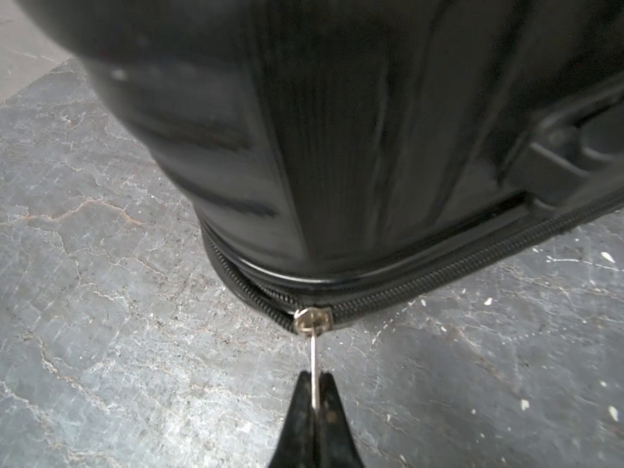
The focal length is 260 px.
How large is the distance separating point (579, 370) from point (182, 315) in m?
0.287

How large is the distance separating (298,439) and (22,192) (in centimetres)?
40.1

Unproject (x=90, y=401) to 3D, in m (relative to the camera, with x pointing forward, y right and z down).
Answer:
(0.197, -0.160, 0.113)

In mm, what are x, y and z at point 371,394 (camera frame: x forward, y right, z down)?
(175, 41, 101)

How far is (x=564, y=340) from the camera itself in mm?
175

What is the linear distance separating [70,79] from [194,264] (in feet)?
1.234

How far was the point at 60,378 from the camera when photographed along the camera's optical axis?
0.206 meters

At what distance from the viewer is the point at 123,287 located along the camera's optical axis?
23.4cm

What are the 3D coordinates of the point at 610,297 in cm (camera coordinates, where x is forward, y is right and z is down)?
(18.2, 21.8, 4.3)

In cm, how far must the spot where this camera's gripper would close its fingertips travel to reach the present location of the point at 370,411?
10.2

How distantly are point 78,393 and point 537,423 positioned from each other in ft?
1.032

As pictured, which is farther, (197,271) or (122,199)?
(122,199)

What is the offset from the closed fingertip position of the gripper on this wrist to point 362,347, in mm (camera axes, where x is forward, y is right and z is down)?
(93, 32, 26)

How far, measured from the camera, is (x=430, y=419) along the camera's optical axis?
16.6 cm

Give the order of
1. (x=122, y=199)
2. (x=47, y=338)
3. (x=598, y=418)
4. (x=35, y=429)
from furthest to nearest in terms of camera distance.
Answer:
(x=122, y=199) → (x=47, y=338) → (x=35, y=429) → (x=598, y=418)

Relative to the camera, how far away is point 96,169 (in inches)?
11.94

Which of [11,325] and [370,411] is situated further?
[11,325]

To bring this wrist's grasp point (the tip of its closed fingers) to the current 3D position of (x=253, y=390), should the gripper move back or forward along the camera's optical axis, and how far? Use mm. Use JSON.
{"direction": "forward", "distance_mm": 91}

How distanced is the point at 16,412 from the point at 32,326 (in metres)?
0.060

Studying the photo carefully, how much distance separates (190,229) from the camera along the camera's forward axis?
253 millimetres

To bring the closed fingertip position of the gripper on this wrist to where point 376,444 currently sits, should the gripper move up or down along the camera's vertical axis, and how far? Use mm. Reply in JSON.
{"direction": "down", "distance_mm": 73}

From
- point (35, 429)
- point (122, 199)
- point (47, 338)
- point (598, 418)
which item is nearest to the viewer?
point (598, 418)

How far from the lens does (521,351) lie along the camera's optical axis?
6.90 inches

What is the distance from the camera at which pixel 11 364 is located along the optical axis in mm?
216

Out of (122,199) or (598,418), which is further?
(122,199)

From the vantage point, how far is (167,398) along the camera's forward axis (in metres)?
0.191

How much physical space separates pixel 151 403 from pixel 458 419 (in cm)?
20.8
